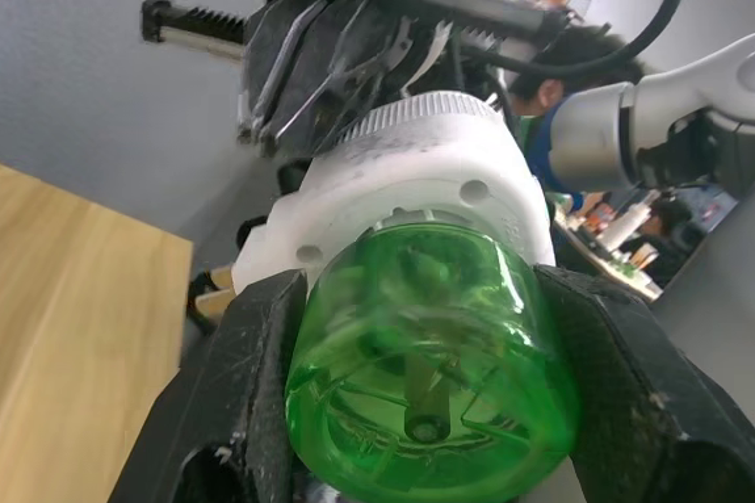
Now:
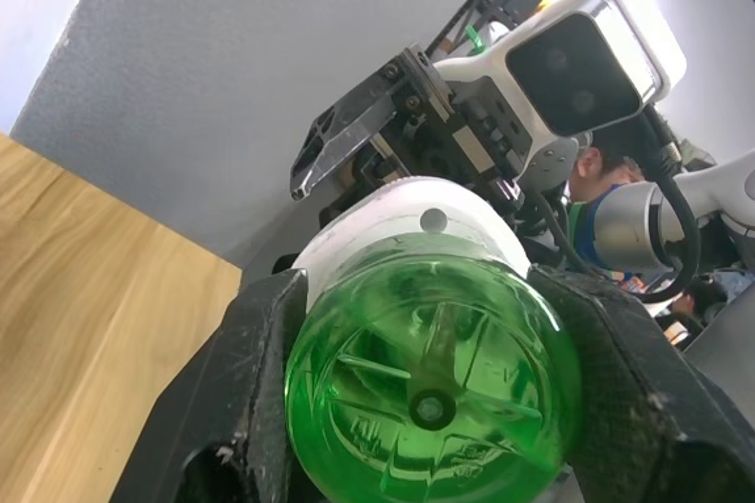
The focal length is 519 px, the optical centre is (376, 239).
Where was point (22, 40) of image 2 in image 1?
out of view
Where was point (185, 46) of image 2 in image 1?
[96, 0]
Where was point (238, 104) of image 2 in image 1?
[168, 62]
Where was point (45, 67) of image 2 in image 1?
out of view
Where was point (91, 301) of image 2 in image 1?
[17, 298]
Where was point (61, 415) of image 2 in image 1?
out of view
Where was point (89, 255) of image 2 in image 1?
[11, 246]
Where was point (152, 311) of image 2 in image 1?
[92, 300]
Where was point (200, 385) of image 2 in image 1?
on the gripper
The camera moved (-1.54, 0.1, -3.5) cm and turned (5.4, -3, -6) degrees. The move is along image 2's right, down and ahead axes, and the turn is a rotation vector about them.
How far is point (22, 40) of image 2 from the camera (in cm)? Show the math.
Match in image 1: out of view, so can't triangulate
Depth by eye ≈ 51.8 cm
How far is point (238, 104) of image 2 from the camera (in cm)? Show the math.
Match in image 1: (168, 62)
Lens distortion: small
Corrected for the turn = (168, 62) rotated by (-5.4, 3, 6) degrees = (220, 99)
Disparity in x = 220 − 238 = -18 px
Pixels from centre = 220 − 376 = -156 px
Depth = (focal length × move right − pixels from centre × move ahead) / disparity = (519 × (-1.54) − (-156) × (-3.5)) / (-18) = (-799.26 − 546) / (-18) = -1345.26 / (-18) = 74.7 cm
